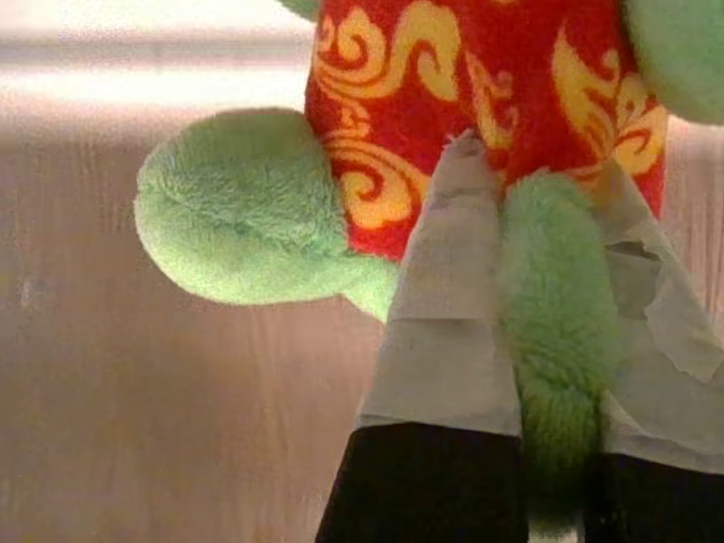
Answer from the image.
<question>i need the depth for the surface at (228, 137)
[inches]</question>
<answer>Its depth is about 5.6in.</answer>
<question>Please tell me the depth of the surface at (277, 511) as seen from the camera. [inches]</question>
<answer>About 19.6in from the camera.</answer>
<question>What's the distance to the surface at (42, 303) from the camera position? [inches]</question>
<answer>It's 18.4in away.</answer>
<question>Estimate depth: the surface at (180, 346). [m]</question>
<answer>0.460m from the camera.</answer>
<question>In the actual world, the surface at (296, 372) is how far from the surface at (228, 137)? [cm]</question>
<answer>Approximately 31.7cm.</answer>
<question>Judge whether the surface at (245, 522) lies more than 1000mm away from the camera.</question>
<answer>Nope.</answer>
